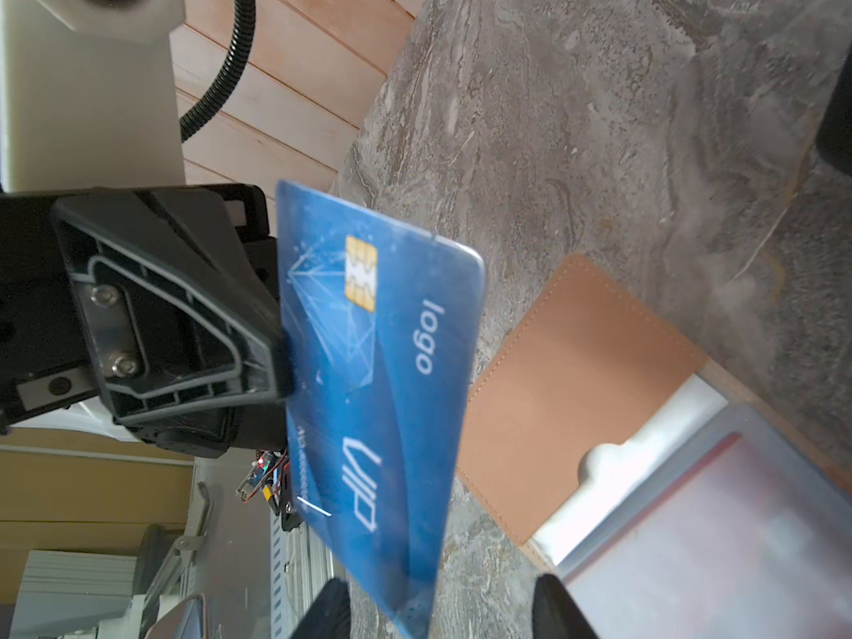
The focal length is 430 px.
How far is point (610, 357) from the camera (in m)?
0.164
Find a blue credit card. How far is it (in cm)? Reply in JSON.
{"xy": [382, 288], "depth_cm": 7.4}
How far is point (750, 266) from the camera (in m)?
0.151
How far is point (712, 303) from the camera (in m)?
0.158
